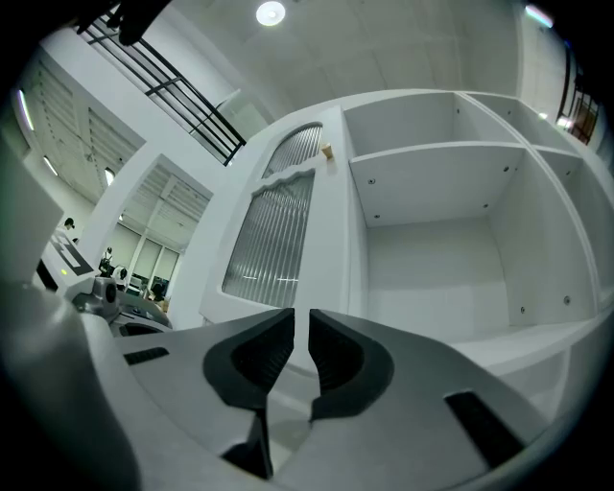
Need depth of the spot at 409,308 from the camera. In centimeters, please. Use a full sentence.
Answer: The distance between the lens and the spot at 409,308 is 28.3cm.
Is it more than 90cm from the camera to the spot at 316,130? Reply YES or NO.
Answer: NO.
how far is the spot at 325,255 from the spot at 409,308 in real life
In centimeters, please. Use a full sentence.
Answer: A string stretched from the spot at 409,308 to the spot at 325,255 would measure 28.5cm.
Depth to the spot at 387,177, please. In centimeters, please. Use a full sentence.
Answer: The spot at 387,177 is at a depth of 25.3cm.
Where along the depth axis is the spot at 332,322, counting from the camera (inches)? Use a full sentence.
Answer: The spot at 332,322 sits 3.3in from the camera.
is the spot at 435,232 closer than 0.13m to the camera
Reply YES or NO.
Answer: NO.
